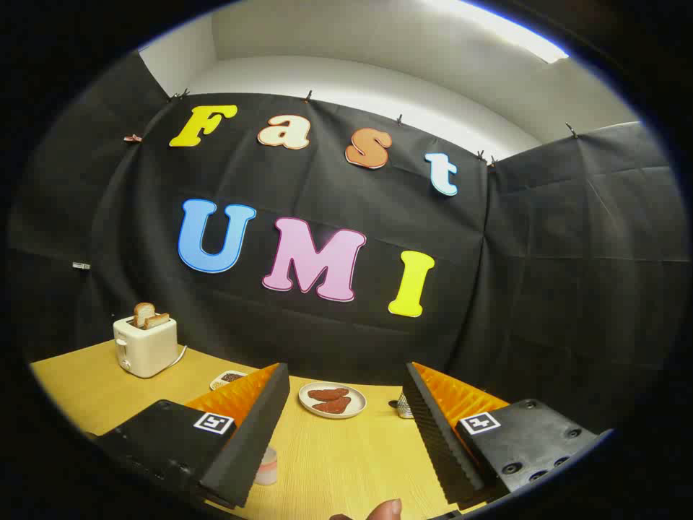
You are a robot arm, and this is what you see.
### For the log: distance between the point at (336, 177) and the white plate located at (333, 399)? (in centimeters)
approx 89.4 centimeters

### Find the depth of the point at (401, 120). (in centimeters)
The camera is 106.1 centimeters from the point at (401, 120).

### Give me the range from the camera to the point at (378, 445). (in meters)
Looks like 0.373 meters.

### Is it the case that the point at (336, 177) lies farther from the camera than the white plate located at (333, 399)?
Yep.

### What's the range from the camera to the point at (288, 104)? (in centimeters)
Somewhere near 88.1 centimeters.

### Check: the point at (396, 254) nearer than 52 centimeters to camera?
Nope.

